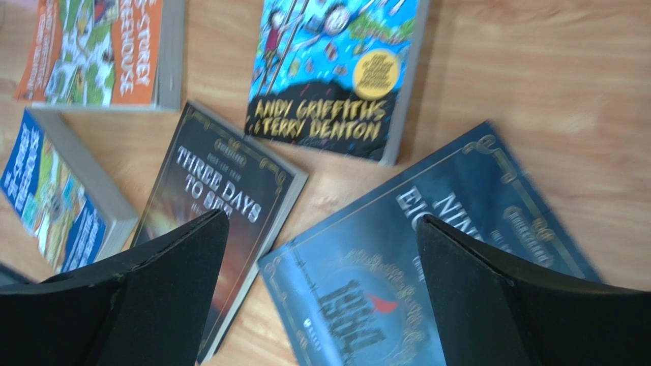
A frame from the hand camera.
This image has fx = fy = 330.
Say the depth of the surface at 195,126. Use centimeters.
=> 31.2
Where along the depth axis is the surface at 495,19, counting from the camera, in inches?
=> 8.6
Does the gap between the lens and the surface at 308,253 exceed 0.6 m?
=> No
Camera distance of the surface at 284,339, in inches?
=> 11.6
